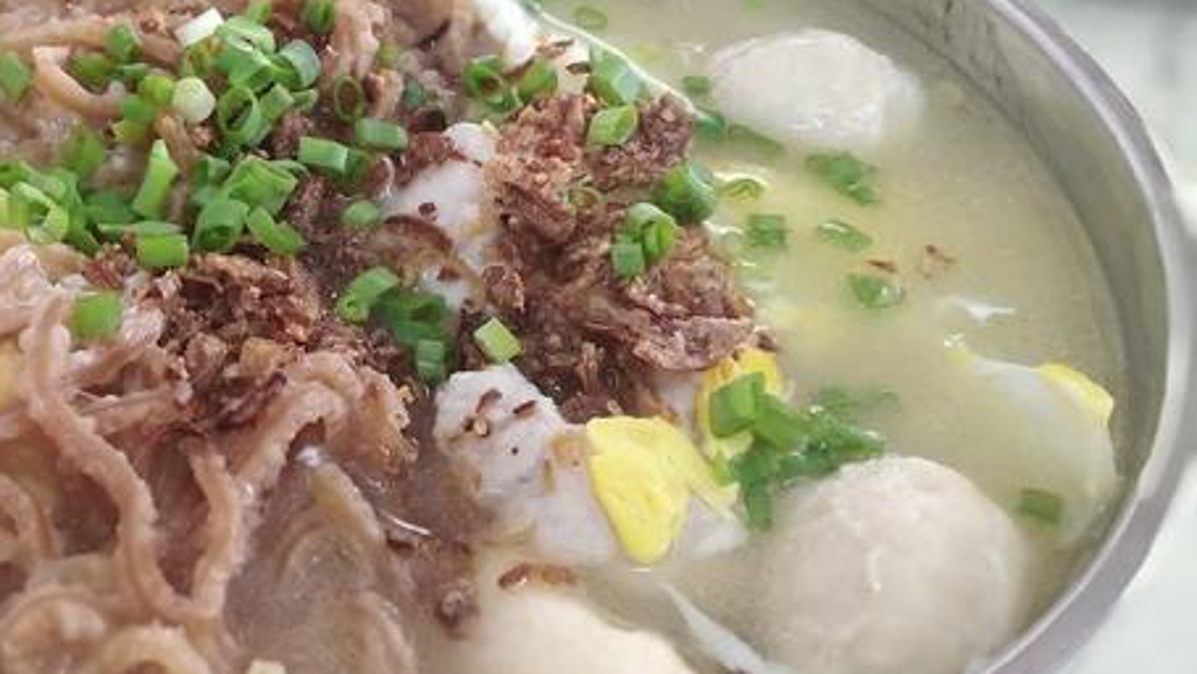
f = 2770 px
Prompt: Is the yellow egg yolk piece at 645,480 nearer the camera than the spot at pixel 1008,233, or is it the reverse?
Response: the yellow egg yolk piece at 645,480

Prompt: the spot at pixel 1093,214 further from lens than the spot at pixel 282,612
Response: yep

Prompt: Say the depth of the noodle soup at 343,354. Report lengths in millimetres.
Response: 319 millimetres

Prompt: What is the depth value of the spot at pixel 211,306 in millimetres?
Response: 327 millimetres

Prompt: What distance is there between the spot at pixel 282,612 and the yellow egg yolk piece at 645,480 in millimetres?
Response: 44 millimetres

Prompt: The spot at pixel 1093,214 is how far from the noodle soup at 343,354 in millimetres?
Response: 105 millimetres

